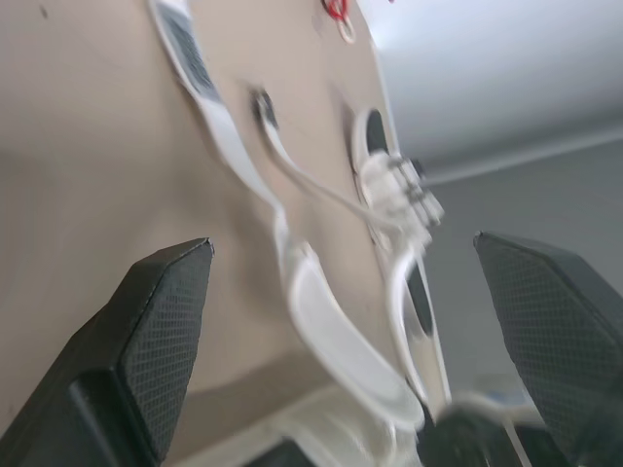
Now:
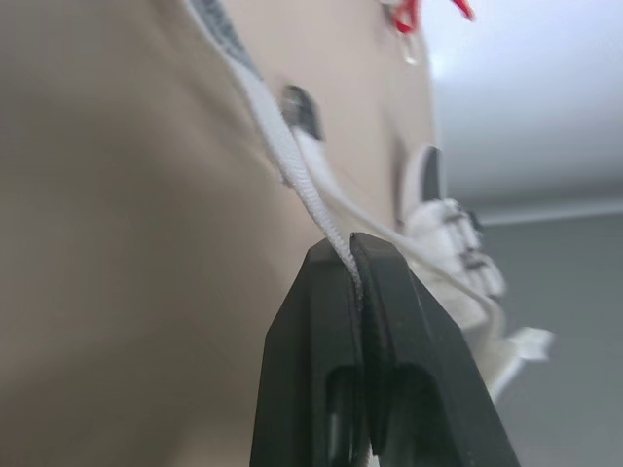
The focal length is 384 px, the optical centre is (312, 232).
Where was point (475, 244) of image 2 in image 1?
[414, 182]
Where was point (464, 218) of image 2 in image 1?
[406, 163]
